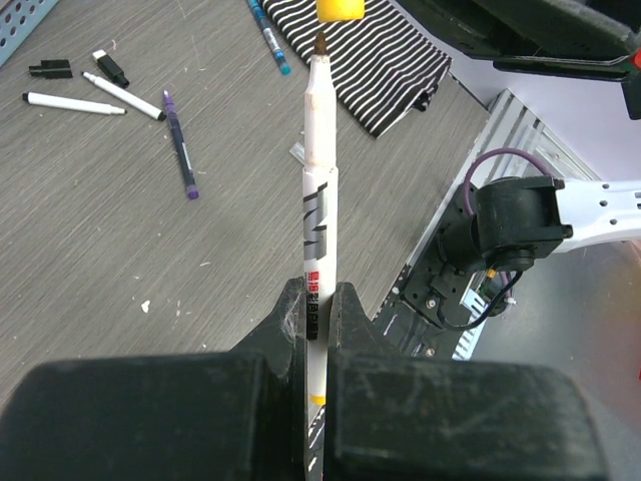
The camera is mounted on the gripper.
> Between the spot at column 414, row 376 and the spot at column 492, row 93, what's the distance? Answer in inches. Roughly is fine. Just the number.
28
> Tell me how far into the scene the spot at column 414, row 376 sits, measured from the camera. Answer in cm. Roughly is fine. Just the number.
4
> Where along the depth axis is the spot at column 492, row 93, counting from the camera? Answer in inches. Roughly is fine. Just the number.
25
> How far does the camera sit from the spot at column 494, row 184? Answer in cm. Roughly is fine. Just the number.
38
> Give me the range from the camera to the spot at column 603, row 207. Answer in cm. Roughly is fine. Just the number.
34
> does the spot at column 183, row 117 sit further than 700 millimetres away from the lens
No
